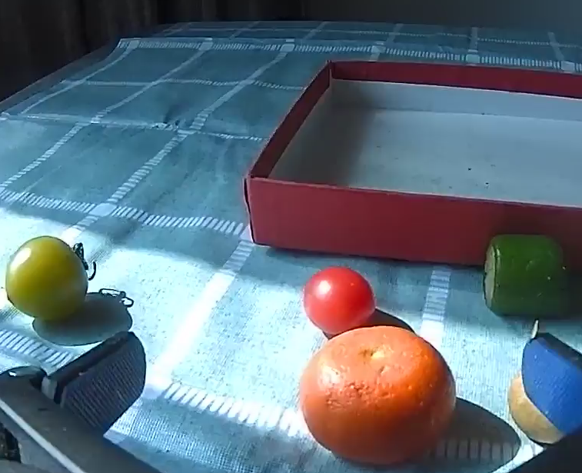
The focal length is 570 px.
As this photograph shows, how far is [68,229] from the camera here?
0.29 meters

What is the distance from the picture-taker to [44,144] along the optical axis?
39.2cm

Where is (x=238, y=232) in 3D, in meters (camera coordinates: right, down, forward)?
(-0.026, -0.002, 0.281)

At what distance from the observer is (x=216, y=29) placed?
672 mm

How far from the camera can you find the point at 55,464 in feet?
0.26

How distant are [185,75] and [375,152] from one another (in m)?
0.24

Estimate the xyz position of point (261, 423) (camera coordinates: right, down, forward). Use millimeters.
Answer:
(-10, 61, 179)

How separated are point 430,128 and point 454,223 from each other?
0.511ft

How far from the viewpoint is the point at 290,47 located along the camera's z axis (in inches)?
21.80

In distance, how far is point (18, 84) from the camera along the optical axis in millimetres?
846

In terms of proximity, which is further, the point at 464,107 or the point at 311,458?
the point at 464,107

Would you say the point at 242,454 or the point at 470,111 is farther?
the point at 470,111

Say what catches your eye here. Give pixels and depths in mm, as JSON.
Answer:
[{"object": "shallow red box", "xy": [551, 226], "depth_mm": 215}, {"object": "green-yellow tomato", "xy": [46, 279], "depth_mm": 217}, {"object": "red tomato", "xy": [340, 300], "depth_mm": 208}, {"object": "orange mandarin", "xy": [377, 394], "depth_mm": 151}]

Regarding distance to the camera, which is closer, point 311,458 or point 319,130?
point 311,458

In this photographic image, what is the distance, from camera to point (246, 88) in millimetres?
461

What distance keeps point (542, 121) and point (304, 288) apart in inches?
9.70

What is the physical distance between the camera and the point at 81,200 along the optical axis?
0.32 m

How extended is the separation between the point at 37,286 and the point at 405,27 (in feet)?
1.81
